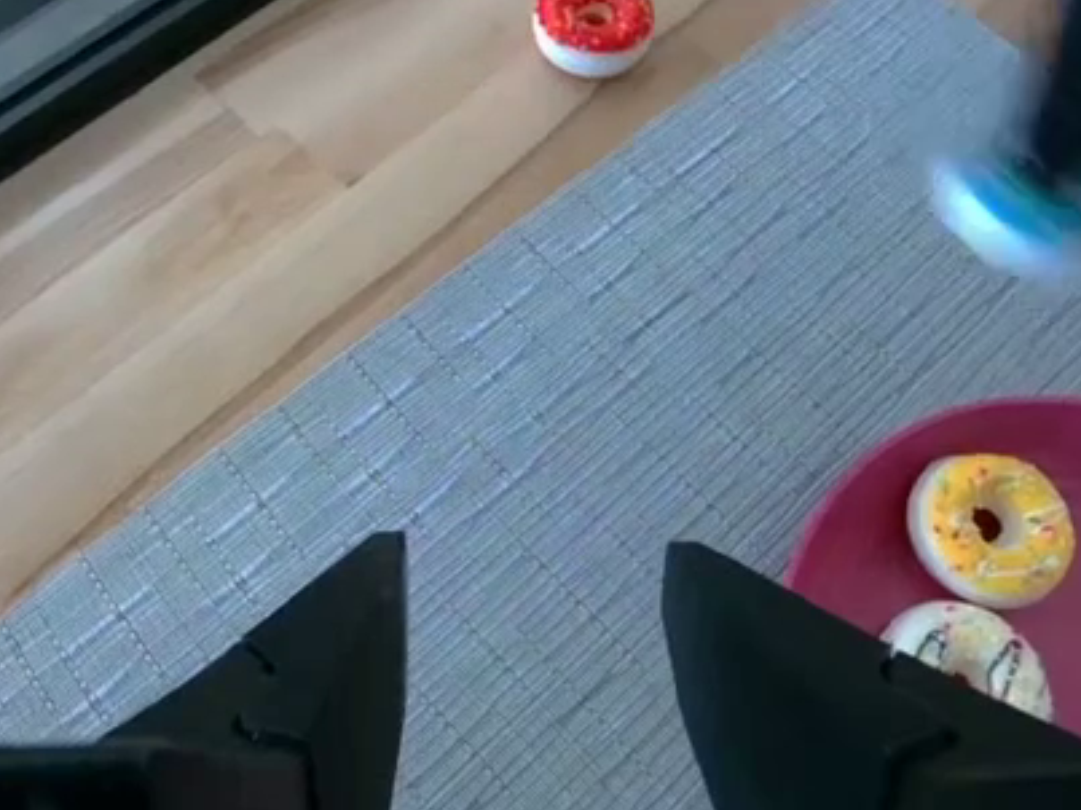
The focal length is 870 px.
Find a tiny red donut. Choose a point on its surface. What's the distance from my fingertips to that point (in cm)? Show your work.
Where the fingertips would meet: at (549, 575), depth ~ 11.0 cm
Tiny red donut: at (596, 4), depth ~ 35.4 cm
Forward = object depth - fingertip depth = 35.4 - 11.0 = 24.4 cm
Right of the fingertips ~ 4.2 cm
Down from the fingertips ~ -19.1 cm
Distance = sqrt(forward**2 + right**2 + down**2) = sqrt(24.4**2 + 4.2**2 + (-19.1)**2) = 31.3 cm
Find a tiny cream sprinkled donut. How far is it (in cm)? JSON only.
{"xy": [953, 634], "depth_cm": 25.3}
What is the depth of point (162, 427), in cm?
29.9
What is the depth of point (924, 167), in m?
0.342
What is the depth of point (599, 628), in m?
0.274
